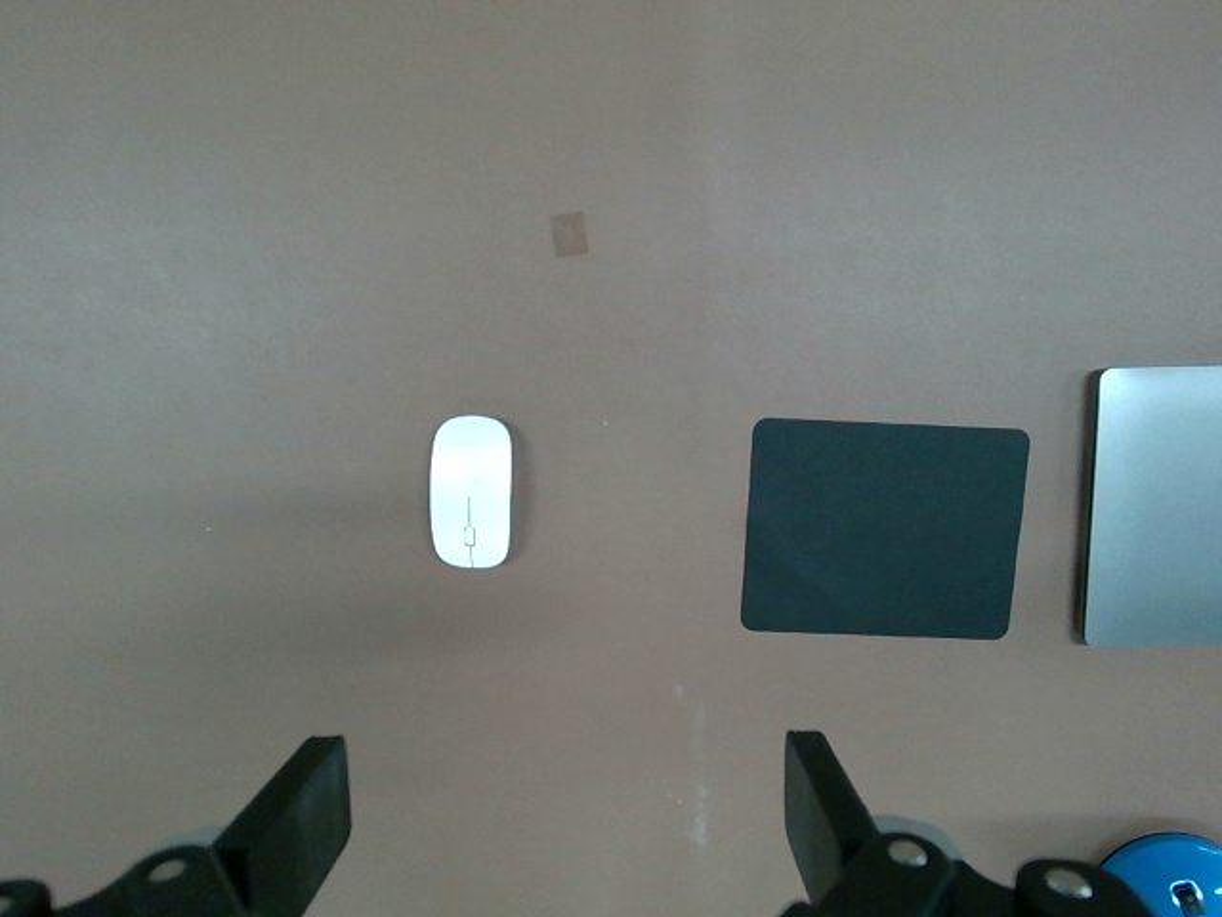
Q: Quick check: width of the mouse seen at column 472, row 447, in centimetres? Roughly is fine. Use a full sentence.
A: Side to side, the width of the mouse seen at column 472, row 447 is about 6 cm.
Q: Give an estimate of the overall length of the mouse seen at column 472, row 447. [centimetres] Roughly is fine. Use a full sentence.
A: Judging from the image, the mouse seen at column 472, row 447 is about 11 cm long.
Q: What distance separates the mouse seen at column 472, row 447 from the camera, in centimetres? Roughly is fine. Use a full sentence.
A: The distance from the camera to the mouse seen at column 472, row 447 is 53 cm.
